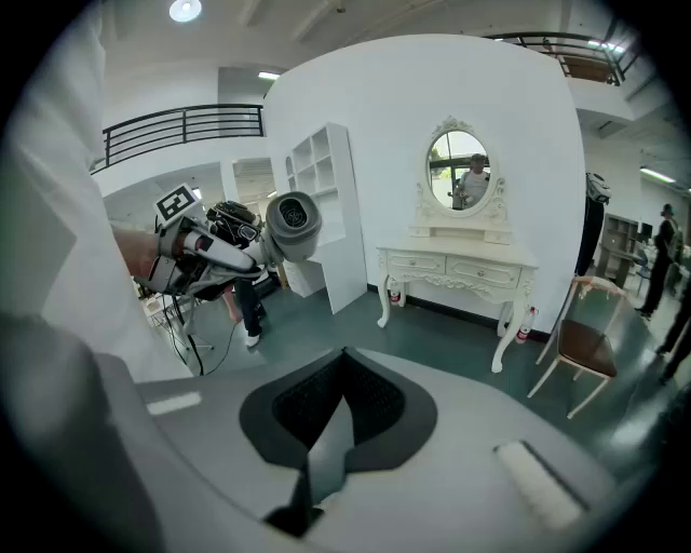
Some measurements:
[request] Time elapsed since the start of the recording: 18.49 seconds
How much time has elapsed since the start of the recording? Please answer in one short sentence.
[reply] The elapsed time is 18.49 seconds.
[request] Find the distance between point x=419, y=327 and the spot @ x=290, y=225. Report lengths in metres.
[reply] 1.46
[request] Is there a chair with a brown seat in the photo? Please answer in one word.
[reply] Yes
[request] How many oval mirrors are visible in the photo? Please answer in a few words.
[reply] One oval mirror
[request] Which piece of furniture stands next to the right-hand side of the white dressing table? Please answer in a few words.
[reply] A chair
